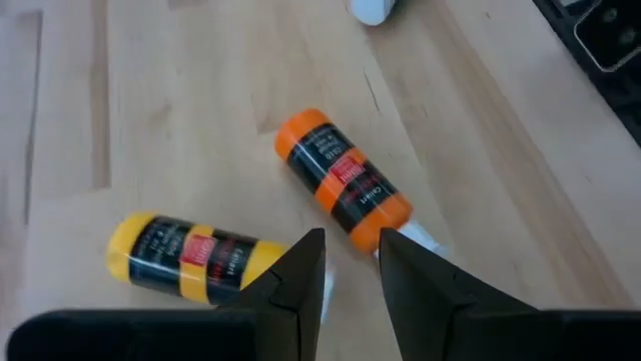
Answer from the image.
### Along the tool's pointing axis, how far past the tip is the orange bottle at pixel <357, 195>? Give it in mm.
I'd say 44 millimeters.

